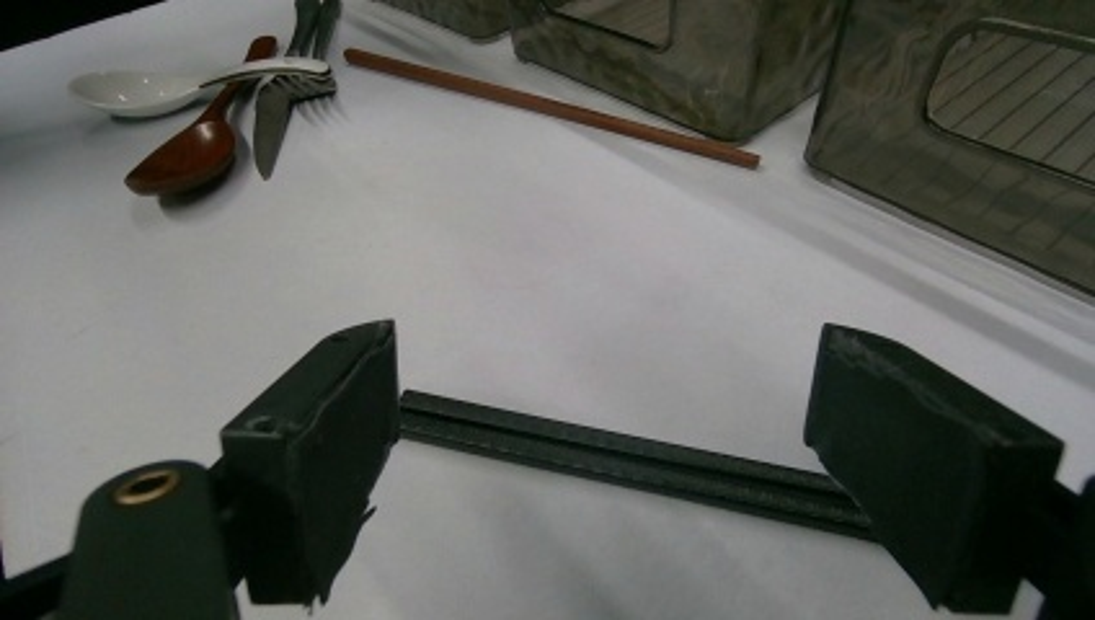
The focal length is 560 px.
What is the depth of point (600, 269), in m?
0.190
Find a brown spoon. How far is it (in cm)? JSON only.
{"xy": [194, 148], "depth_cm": 25.7}
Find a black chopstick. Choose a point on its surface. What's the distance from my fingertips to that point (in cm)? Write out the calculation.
Where the fingertips would meet: pixel (591, 353), depth ≈ 11.2 cm
Black chopstick: pixel (621, 458), depth ≈ 14.2 cm
Forward = object depth - fingertip depth = 14.2 - 11.2 = 3.0 cm
Right of the fingertips ≈ 1.0 cm
Down from the fingertips ≈ 2.9 cm
Total distance = √(forward² + right² + down²) = √(3.0² + 1.0² + 2.9²) = 4.3 cm
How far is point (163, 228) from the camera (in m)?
0.242
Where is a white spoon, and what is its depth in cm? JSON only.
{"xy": [143, 86], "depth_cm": 31.4}
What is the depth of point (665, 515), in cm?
13.3
